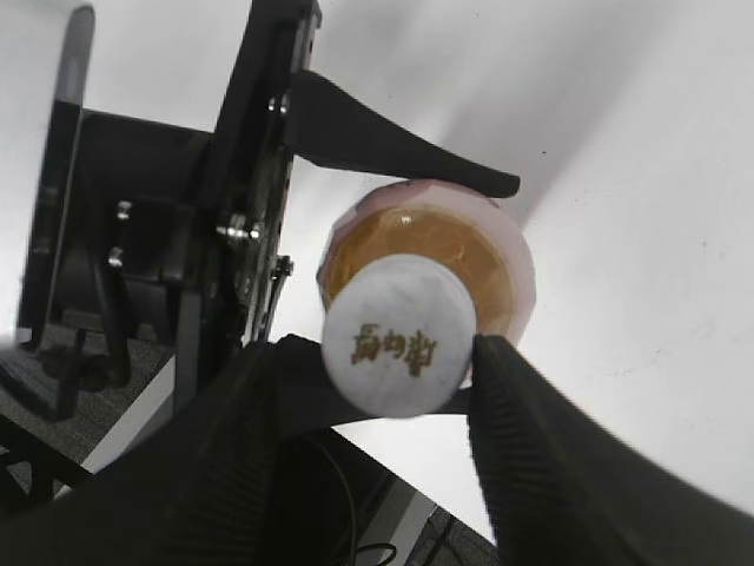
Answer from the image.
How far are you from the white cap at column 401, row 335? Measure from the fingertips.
0.018 meters
